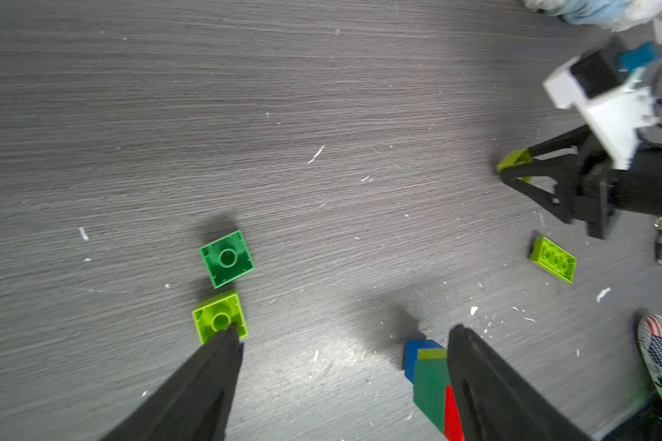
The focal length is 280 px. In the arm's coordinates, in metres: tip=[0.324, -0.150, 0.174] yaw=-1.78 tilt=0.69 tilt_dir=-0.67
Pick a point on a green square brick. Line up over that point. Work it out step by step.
Green square brick: at (431, 375)
Where the gripper would land: (277, 276)
Gap right in the image ≈ 0.111 m
Gap up in the image ≈ -0.069 m
Image right, in the arm's axes = (cos(yaw), sin(yaw)) = (cos(-1.78), sin(-1.78)) = (-0.208, -0.978)
Image up, in the arm's axes = (-sin(yaw), cos(yaw)) = (0.978, -0.208)
Move = gap right × image right + gap up × image up = 0.111 × (-0.208, -0.978) + (-0.069) × (0.978, -0.208) = (-0.091, -0.094) m
Goal = tip + move = (0.324, -0.150) + (-0.091, -0.094) = (0.233, -0.244) m
Distance to move = √((-0.091)² + (-0.094)²) = 0.131 m
Lined up before the move (within 0.02 m)? 0.131 ≥ 0.02, so no
